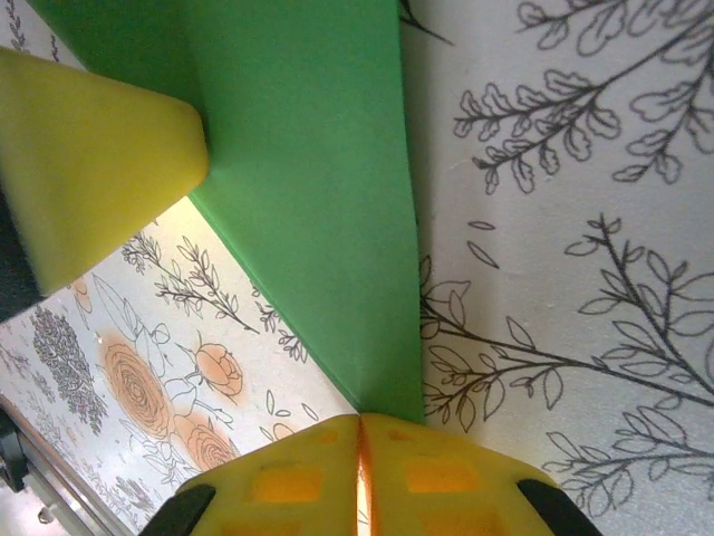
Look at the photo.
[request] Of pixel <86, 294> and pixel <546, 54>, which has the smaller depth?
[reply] pixel <546, 54>
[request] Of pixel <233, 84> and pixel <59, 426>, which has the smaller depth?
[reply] pixel <233, 84>
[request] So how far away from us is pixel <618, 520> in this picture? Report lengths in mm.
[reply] 67
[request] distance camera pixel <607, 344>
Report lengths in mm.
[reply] 59
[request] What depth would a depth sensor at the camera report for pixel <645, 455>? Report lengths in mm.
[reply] 61
